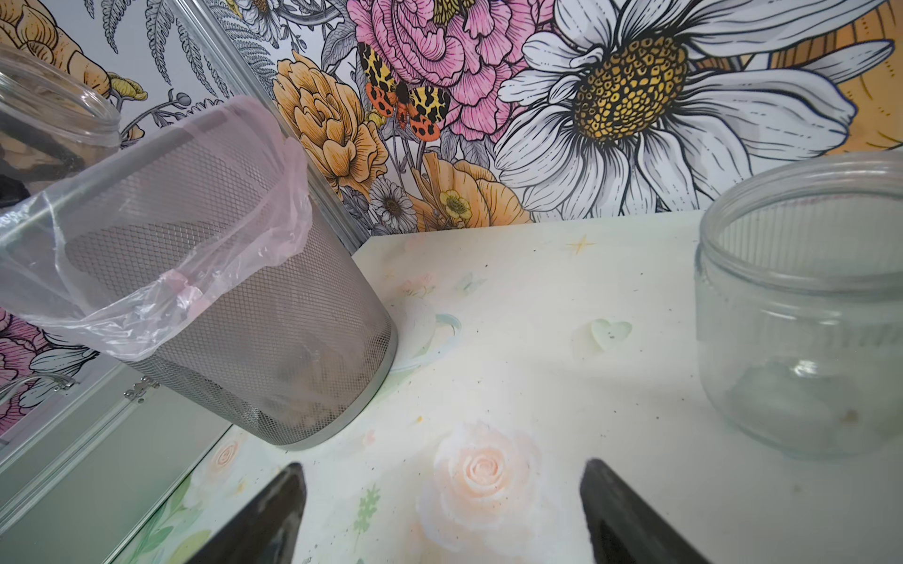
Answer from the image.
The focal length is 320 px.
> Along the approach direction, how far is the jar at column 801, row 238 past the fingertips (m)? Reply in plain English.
Looks like 0.083m.
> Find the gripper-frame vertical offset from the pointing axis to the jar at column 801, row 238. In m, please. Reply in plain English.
About 0.044m up.
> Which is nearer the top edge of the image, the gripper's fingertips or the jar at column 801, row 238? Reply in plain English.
The jar at column 801, row 238 is nearer the top of the image than the gripper's fingertips.
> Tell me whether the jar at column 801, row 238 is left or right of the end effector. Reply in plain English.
Right.
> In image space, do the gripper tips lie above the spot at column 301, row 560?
Yes.
